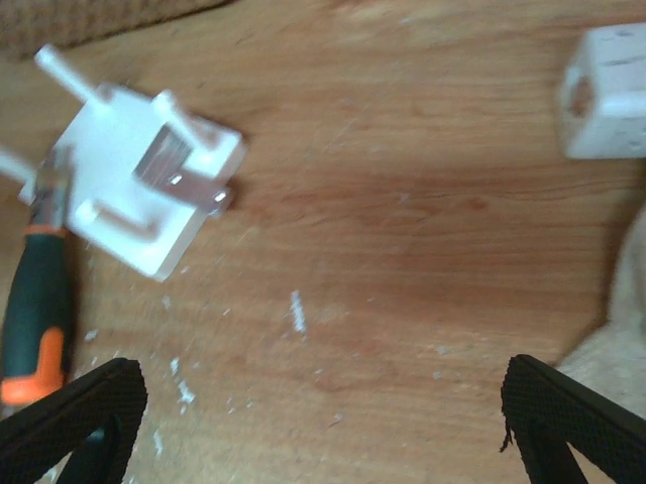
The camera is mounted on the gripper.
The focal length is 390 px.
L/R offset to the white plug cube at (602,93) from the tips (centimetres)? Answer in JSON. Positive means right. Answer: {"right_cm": 14.2}
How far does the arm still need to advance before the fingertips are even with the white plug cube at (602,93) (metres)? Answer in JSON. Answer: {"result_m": 0.145}
